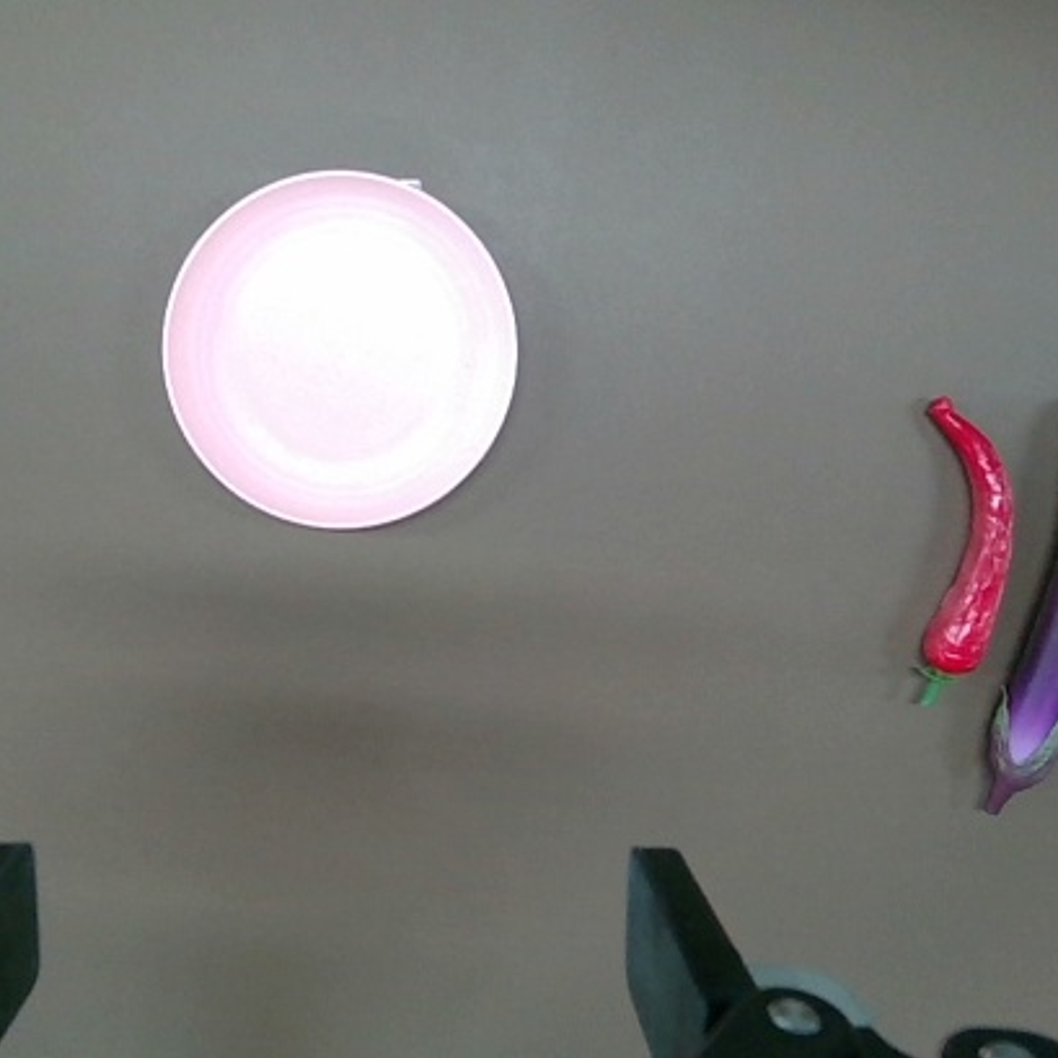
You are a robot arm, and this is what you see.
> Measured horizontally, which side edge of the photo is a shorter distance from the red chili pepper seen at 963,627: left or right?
right
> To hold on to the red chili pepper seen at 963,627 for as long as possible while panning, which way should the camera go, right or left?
right
